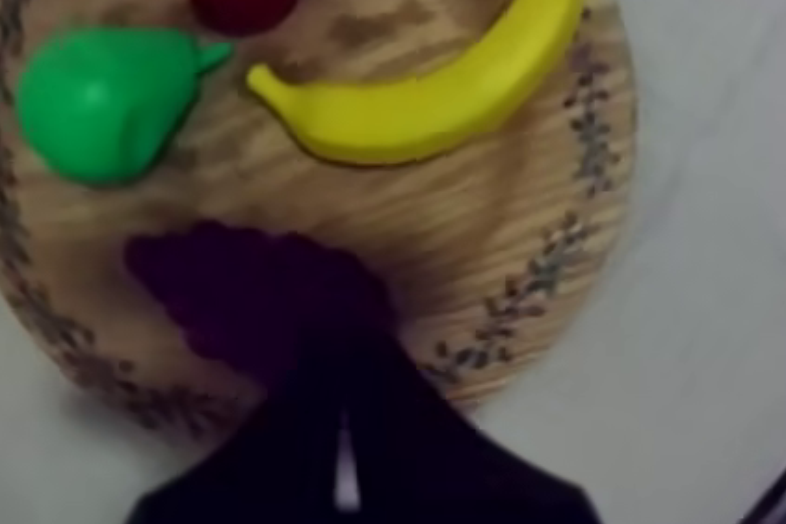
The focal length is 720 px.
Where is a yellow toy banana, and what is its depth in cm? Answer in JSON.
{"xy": [389, 121], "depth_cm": 28.8}
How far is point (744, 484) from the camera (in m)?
0.31
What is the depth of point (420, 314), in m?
0.32
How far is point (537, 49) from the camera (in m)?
0.28
